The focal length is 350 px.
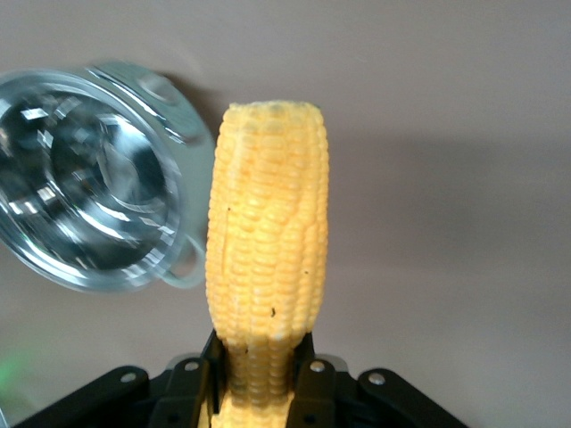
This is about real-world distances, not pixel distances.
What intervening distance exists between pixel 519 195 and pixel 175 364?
18.20 inches

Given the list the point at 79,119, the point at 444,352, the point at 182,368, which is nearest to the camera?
the point at 182,368

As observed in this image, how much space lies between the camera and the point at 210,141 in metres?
0.41

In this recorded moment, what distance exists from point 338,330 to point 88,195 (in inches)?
16.08

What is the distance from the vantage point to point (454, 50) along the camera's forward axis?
0.38 meters

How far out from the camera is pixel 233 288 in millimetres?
124

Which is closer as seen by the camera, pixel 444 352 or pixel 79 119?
pixel 79 119

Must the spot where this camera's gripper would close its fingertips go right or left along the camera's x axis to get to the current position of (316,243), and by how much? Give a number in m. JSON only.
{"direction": "right", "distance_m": 0.021}

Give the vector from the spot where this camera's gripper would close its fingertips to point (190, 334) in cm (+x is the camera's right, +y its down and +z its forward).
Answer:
(-15.1, 13.9, 40.7)

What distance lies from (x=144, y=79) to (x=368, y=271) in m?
0.38

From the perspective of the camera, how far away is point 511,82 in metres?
0.39

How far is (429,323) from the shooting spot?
0.52 m

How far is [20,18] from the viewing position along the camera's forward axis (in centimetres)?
42.0

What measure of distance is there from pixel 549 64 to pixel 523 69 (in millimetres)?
25

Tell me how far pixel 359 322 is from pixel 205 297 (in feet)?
0.80

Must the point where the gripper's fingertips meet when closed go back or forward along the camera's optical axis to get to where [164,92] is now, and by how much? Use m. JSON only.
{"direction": "forward", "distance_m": 0.195}

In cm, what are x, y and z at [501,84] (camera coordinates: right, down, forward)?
(24.3, -14.9, 38.7)

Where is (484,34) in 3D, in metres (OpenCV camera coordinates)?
(0.214, -0.197, 0.371)

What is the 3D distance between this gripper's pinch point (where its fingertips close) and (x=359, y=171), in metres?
0.32

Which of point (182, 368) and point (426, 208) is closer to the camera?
point (182, 368)

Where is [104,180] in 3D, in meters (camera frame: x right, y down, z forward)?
(-0.230, -0.044, 0.433)

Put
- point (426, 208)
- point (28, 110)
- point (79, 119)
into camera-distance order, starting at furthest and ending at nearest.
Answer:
point (426, 208) > point (79, 119) > point (28, 110)

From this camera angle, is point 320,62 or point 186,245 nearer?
point 186,245

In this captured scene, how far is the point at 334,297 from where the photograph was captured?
52.4 cm

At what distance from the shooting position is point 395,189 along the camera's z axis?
0.45 metres

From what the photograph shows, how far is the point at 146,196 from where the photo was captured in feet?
1.43

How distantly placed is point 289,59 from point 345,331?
404mm
